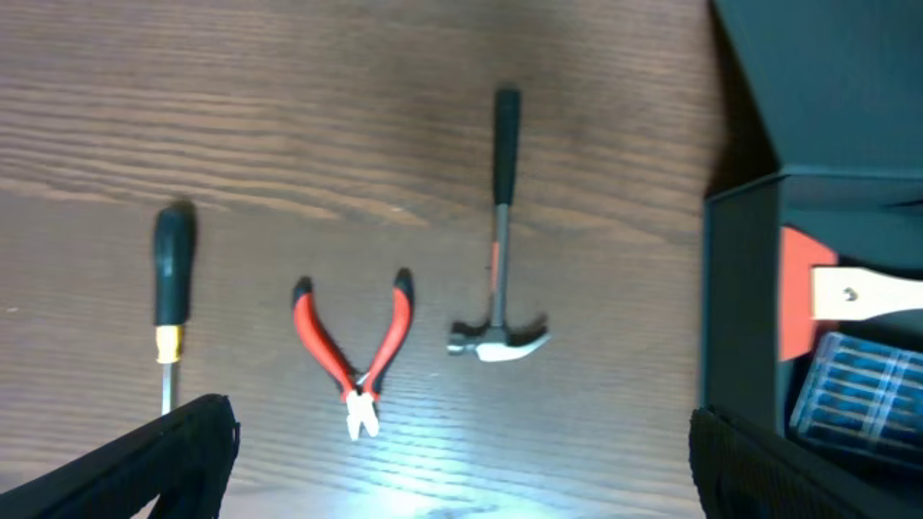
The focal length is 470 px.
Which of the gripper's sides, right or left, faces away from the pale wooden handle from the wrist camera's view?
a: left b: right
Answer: a
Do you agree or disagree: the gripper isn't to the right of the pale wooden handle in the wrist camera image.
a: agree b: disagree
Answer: a
